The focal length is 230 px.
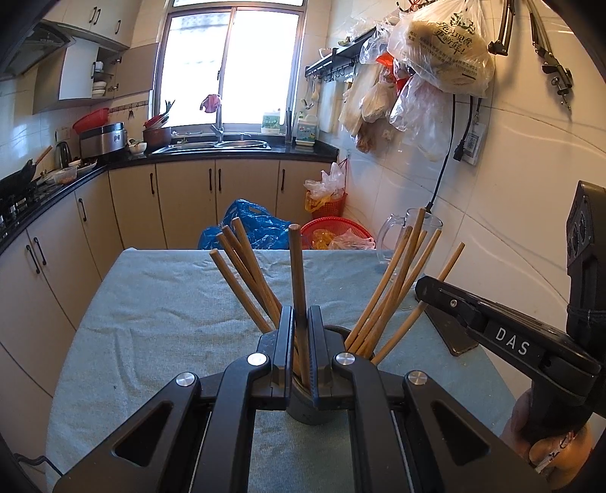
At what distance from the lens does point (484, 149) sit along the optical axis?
398mm

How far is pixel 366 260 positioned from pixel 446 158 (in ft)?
1.250

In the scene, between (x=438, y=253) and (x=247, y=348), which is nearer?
(x=247, y=348)

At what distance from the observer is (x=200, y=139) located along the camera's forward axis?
148.9cm

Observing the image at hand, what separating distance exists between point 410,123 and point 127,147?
5.400ft

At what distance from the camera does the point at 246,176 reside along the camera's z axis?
1256 mm

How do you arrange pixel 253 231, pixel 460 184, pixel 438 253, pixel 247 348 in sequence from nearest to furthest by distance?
pixel 247 348, pixel 460 184, pixel 438 253, pixel 253 231

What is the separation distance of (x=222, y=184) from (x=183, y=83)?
41.62 inches

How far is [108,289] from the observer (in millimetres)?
320

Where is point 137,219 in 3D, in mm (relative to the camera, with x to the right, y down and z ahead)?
(-1048, -209, 1211)

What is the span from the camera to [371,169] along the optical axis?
3.114 ft

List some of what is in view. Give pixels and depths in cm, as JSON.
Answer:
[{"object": "cloth-covered bench", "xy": [159, 303], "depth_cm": 32.9}, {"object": "grey holder", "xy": [303, 412], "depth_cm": 19.6}]

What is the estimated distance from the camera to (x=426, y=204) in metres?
0.639

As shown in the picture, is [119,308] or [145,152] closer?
[119,308]

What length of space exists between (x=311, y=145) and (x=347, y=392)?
1.750 metres

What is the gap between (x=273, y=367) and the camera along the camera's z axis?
0.254 ft

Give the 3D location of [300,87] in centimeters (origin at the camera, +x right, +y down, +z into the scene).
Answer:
(-0.5, -123.9, 143.8)

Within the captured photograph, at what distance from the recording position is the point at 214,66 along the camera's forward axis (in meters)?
1.296
